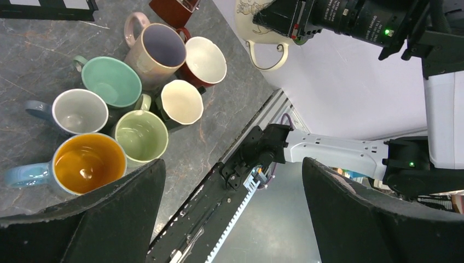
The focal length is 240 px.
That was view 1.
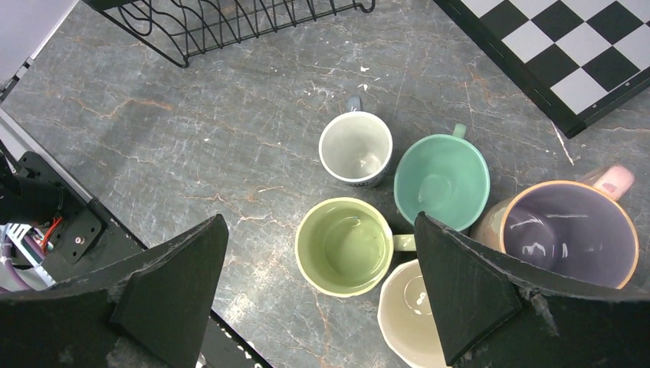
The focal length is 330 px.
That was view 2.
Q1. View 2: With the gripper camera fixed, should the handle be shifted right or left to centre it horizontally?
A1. left

